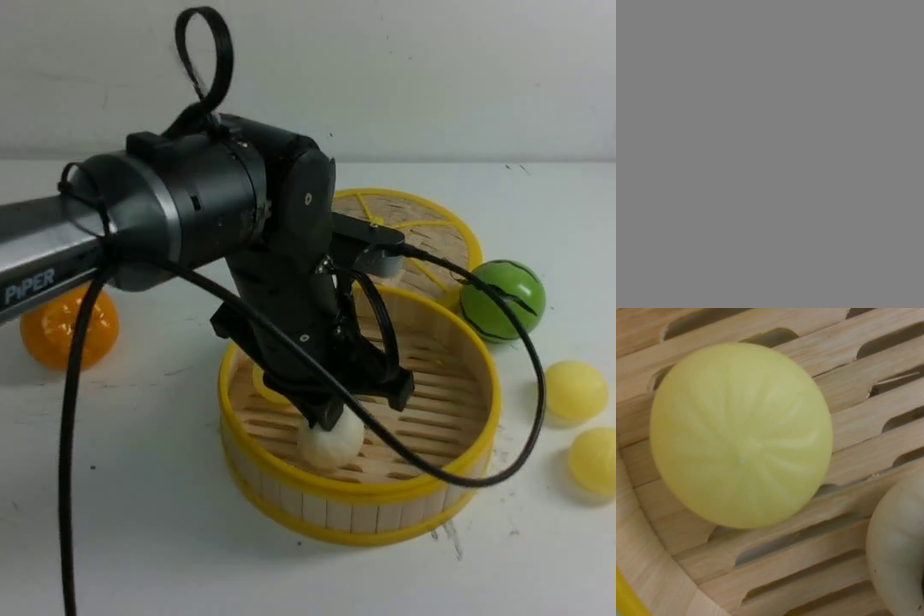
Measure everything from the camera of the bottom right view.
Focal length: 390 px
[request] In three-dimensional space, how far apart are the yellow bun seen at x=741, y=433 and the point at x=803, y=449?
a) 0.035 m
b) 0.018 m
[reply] b
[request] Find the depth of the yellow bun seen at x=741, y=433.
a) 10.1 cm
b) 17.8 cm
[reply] a
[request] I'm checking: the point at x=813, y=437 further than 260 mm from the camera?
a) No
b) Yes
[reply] a
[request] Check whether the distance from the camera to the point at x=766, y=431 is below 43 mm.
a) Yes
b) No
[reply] b
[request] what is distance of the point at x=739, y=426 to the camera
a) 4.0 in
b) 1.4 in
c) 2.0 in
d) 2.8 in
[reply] a
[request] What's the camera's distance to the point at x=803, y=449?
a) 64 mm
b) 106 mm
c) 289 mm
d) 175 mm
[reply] b
